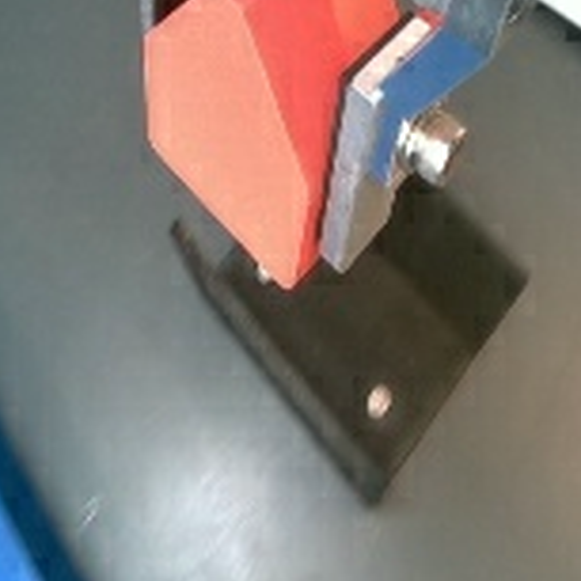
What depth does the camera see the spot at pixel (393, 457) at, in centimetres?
about 29.3 cm

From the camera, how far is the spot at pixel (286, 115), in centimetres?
about 12.0 cm

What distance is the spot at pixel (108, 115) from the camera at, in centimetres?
about 35.4 cm

